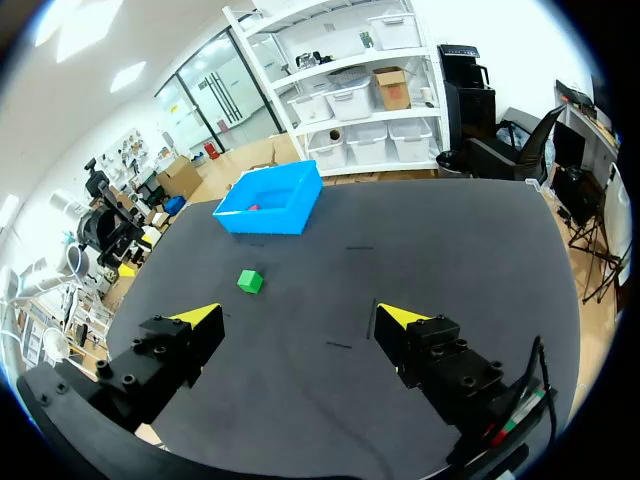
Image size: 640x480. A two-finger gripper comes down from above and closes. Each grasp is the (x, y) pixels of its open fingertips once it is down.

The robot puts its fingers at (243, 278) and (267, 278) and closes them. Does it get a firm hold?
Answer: Yes

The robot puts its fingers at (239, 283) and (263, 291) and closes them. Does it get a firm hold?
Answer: Yes

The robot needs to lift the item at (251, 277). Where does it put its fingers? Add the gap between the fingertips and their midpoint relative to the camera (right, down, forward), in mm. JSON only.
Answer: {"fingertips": [[250, 297], [259, 271]], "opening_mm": 54, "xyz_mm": [-94, 91, 363]}

